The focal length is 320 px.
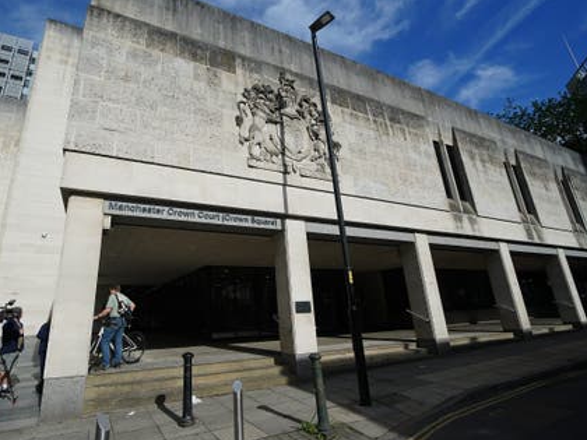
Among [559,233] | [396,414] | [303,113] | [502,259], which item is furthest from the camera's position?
[559,233]

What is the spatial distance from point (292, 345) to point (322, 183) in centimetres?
504

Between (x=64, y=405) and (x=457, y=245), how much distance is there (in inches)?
551

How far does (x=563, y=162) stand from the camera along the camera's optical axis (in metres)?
23.9

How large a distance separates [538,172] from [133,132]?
22050mm

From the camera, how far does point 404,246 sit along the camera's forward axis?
12835 millimetres

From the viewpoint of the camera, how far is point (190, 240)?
10.0 metres

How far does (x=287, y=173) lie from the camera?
9907 millimetres

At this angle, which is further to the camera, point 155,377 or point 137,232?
point 137,232

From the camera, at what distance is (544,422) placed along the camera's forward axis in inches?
231

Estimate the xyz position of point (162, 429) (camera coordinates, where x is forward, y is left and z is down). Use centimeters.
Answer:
(509, 220, 345)

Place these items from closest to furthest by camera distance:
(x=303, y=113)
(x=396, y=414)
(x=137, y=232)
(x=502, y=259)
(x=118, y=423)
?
(x=118, y=423)
(x=396, y=414)
(x=137, y=232)
(x=303, y=113)
(x=502, y=259)

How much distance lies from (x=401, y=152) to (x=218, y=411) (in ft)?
37.9

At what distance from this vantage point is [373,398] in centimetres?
717

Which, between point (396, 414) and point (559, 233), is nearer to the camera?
point (396, 414)

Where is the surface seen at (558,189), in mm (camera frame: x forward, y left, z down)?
(21400, -15157, -1934)

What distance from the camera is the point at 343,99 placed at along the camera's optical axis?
12.6 m

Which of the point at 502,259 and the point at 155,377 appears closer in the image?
the point at 155,377

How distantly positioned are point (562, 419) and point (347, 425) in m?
3.37

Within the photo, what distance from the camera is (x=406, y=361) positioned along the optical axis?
11.1 m

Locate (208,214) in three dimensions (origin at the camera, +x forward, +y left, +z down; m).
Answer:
(8.11, 2.31, -0.17)

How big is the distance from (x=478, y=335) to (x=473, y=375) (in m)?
6.15

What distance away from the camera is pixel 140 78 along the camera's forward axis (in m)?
7.80
